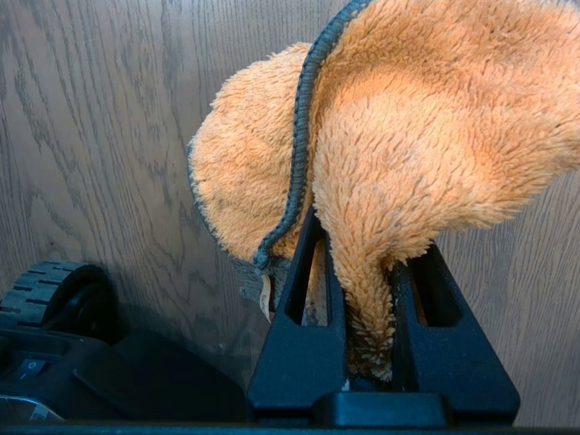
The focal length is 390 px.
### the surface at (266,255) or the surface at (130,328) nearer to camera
The surface at (266,255)

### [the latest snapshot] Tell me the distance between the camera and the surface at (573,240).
17.9 inches

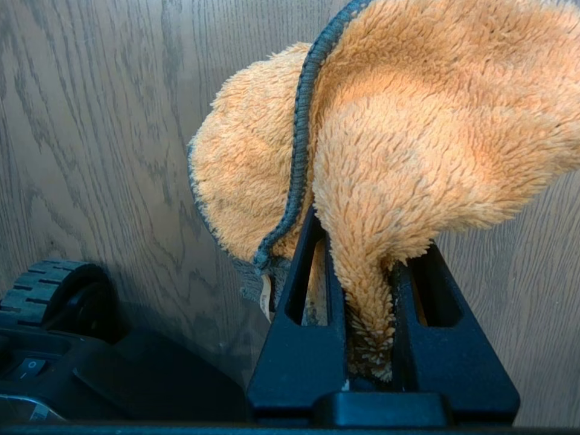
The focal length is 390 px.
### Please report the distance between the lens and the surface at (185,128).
18.7 inches

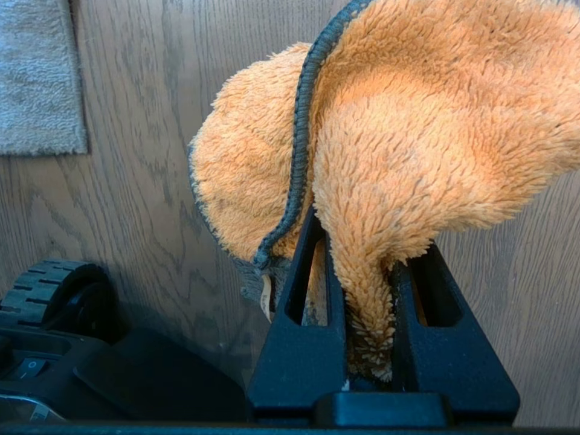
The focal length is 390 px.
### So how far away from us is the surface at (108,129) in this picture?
19.2 inches

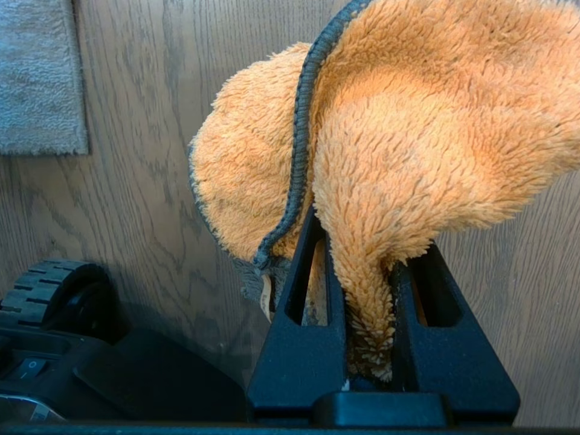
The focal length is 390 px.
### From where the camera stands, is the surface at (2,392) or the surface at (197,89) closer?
The surface at (2,392)

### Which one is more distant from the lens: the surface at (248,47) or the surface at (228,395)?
The surface at (228,395)

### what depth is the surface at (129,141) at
19.3 inches

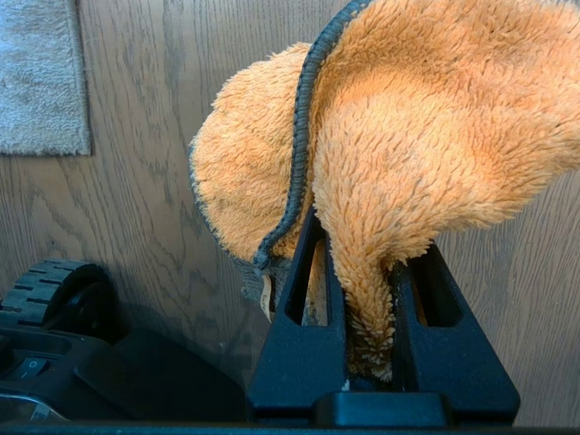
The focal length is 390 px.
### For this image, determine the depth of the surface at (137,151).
19.4 inches

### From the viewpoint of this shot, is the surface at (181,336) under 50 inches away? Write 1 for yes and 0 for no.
1

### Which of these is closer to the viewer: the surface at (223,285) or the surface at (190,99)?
The surface at (190,99)

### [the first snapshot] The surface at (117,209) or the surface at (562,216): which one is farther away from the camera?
The surface at (117,209)

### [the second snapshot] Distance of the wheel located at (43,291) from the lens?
17.6 inches

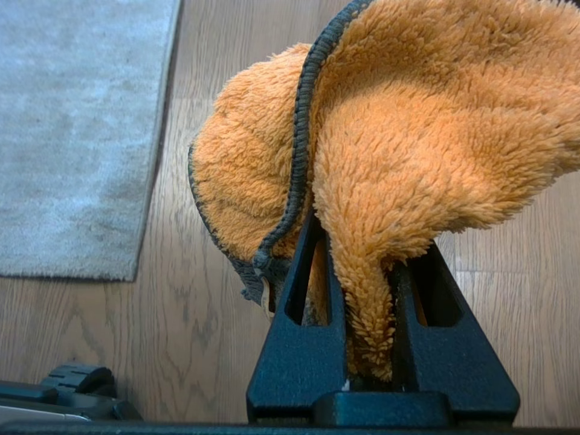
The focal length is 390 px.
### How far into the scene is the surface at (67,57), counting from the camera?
29.6 inches

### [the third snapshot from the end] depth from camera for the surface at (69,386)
12.8 inches

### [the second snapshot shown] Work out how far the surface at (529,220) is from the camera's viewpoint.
17.9 inches

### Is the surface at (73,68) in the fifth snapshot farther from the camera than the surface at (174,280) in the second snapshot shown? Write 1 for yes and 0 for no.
0

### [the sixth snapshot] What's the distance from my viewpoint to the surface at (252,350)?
24.3 inches

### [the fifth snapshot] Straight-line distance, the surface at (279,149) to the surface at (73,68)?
17.3 inches

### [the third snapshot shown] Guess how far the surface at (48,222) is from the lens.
21.3 inches

